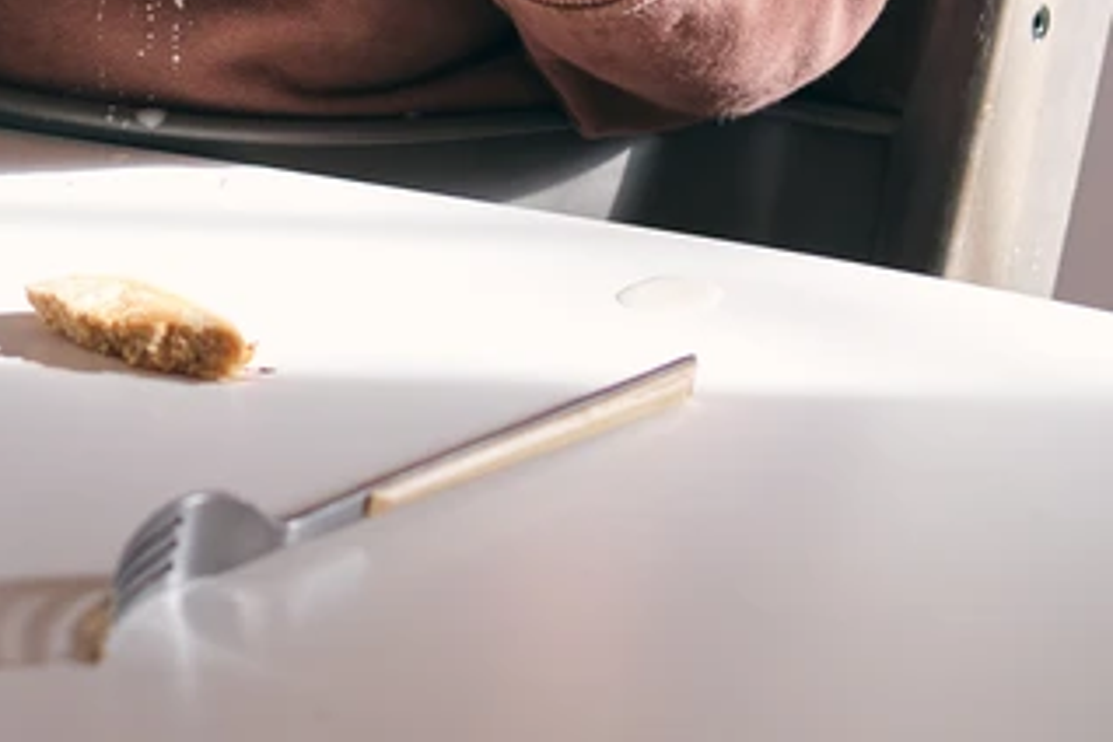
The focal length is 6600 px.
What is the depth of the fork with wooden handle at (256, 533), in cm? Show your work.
Edges: (109, 591), (695, 357)
Real size ≈ 15.4 cm
Size in the image = sqrt((695 - 109)^2 + (591 - 357)^2) = 631 px
Depth = focal length * real size / size in the image = 6600 * 15.4 / 631 = 161.1 cm
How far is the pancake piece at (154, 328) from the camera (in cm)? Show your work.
Edges: (30, 286), (250, 365)
Real size ≈ 6.0 cm
Size in the image = sqrt((250 - 30)^2 + (365 - 286)^2) = 234 px
Depth = focal length * real size / size in the image = 6600 * 6.0 / 234 = 169.2 cm
